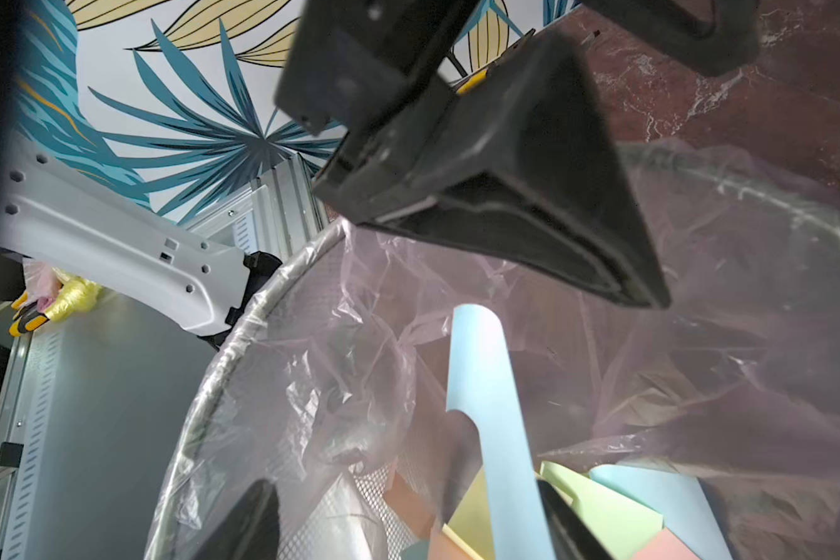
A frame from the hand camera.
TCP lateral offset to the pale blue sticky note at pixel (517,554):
Right: 2.3 cm
